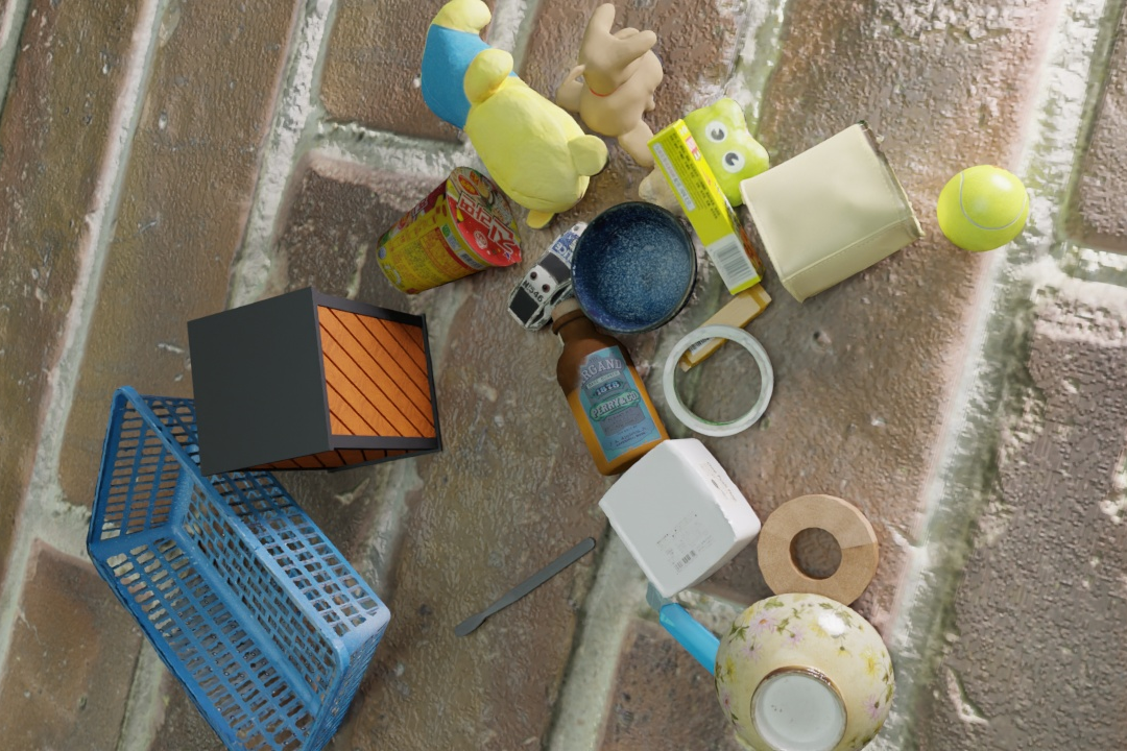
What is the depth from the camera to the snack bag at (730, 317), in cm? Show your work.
Edges: (679, 363), (765, 289)
True size across the view: about 9.8 cm
Size in the image = sqrt((765 - 679)^2 + (363 - 289)^2) = 113 px
Focal length: about 960 px
Depth = focal length * true size / size in the image = 960 * 9.8 / 113 = 83.3 cm
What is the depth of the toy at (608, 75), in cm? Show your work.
Edges: (556, 94), (654, 160)
True size across the view: about 10.4 cm
Size in the image = sqrt((654 - 556)^2 + (160 - 94)^2) = 118 px
Depth = focal length * true size / size in the image = 960 * 10.4 / 118 = 84.6 cm
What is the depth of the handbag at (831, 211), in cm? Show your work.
Edges: (762, 243), (895, 175)
True size across the view: about 12.1 cm
Size in the image = sqrt((895 - 762)^2 + (243 - 175)^2) = 149 px
Depth = focal length * true size / size in the image = 960 * 12.1 / 149 = 78.0 cm
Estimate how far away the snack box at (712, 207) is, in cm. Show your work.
Edges: (663, 130), (751, 288)
True size across the view: about 15.1 cm
Size in the image = sqrt((751 - 663)^2 + (288 - 130)^2) = 181 px
Depth = focal length * true size / size in the image = 960 * 15.1 / 181 = 80.1 cm
